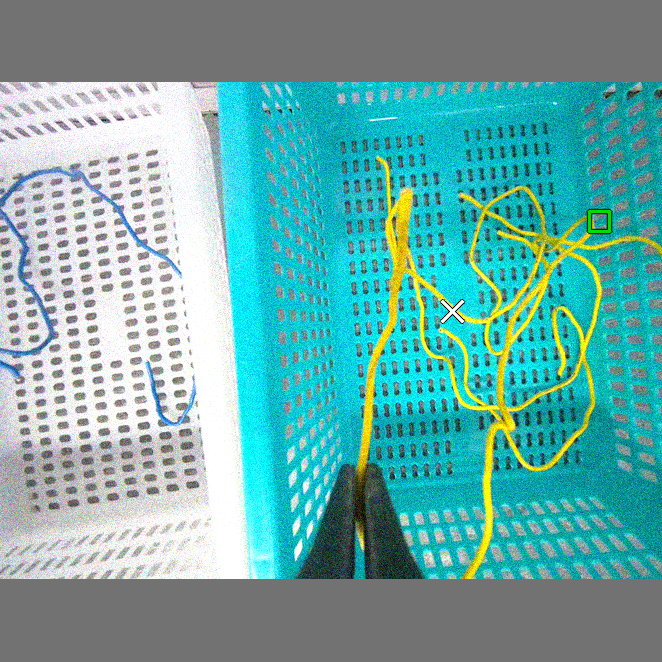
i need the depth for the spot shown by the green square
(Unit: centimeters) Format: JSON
{"result_cm": 18.2}
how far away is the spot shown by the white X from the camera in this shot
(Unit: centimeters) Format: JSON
{"result_cm": 20.8}
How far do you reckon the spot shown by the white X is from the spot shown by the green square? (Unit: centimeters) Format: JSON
{"result_cm": 12.1}
